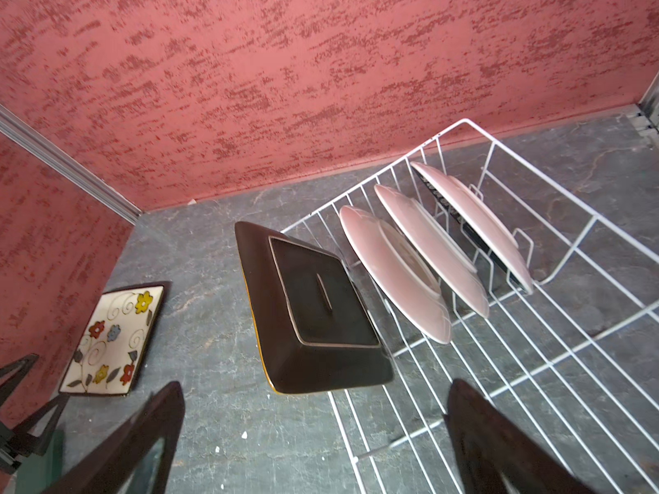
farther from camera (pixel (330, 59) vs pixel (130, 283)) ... Pixel (130, 283)
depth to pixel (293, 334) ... 25.8 centimeters
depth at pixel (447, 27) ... 40.7 centimeters
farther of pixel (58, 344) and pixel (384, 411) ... Pixel (58, 344)
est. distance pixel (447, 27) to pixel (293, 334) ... 45.1 centimeters
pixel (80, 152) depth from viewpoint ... 64.5 centimeters
